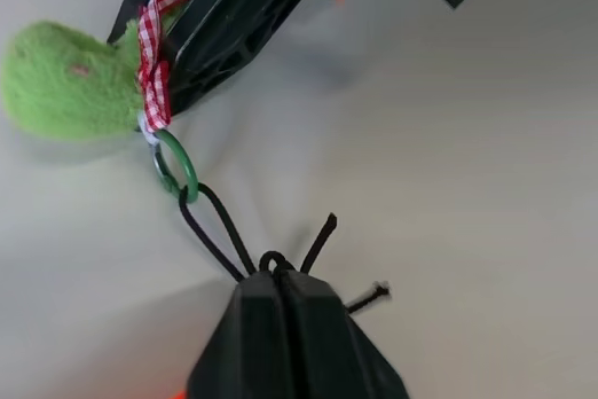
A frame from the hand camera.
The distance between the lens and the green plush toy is 11.2 centimeters.
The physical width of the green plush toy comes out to 3.4 centimeters.
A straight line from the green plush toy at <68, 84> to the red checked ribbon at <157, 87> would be 2.2 centimeters long.
